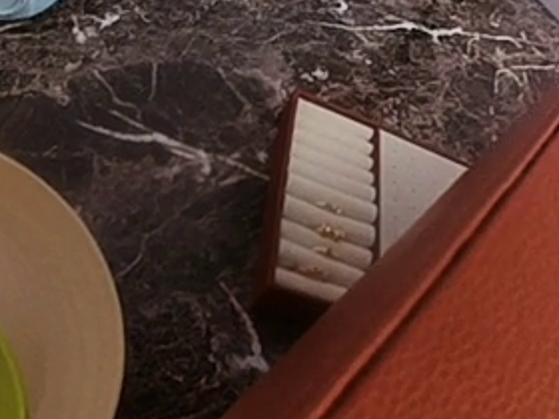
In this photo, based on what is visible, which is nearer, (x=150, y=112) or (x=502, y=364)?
(x=502, y=364)

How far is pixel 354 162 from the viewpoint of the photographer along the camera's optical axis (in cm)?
41.8

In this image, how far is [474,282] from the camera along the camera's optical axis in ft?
0.316

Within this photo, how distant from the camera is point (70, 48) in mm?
409

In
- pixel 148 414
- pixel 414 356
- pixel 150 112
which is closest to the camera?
pixel 414 356

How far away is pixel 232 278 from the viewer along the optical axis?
0.358m

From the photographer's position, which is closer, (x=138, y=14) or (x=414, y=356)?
(x=414, y=356)

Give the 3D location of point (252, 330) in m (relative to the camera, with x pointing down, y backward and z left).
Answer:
(0.061, -0.344, 0.014)

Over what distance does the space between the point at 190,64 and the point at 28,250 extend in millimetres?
195

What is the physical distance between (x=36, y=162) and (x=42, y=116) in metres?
0.034

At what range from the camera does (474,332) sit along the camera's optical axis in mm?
91

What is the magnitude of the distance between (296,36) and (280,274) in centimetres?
23.7

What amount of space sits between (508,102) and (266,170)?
28.9cm

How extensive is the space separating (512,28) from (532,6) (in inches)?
3.94

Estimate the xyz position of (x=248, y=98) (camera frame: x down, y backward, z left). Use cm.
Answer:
(-7.3, -45.0, 2.1)

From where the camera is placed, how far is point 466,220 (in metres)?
0.106

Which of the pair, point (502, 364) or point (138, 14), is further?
point (138, 14)

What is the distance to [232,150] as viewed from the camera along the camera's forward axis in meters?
0.414

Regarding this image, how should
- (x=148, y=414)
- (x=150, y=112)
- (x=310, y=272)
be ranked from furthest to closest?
1. (x=150, y=112)
2. (x=310, y=272)
3. (x=148, y=414)

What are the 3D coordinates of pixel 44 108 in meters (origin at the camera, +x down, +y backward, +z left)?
(-0.057, -0.374, 0.134)

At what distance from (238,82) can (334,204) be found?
0.121m

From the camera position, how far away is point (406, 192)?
1.373 ft

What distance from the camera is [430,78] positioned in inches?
22.04
